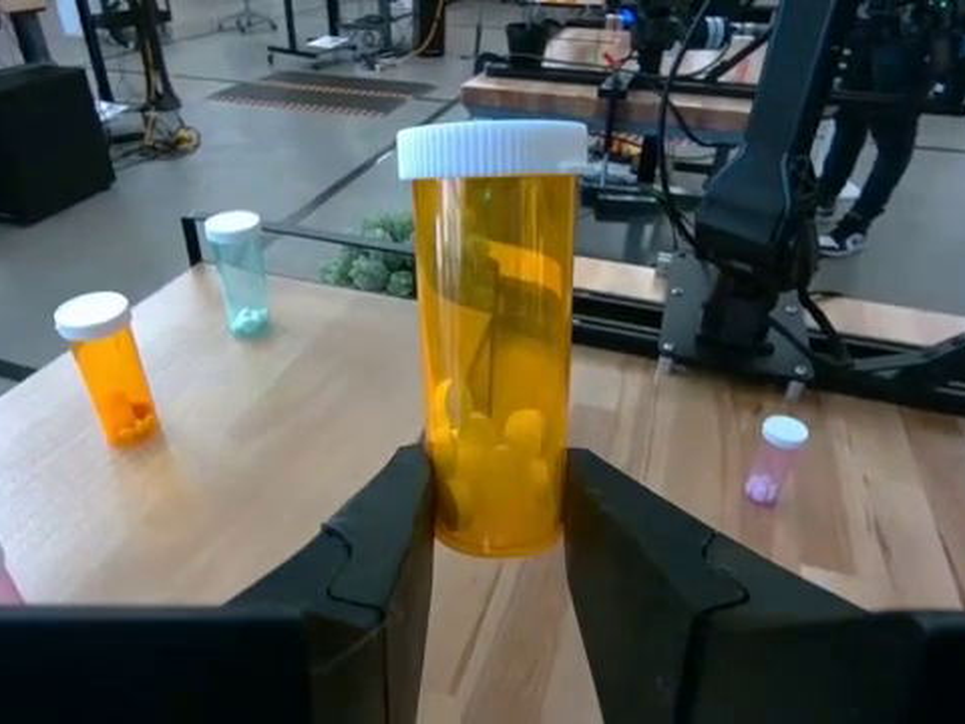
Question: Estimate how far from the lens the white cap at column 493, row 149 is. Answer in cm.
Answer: ~8.3 cm

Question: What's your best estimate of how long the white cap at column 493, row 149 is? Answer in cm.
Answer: ~2.5 cm

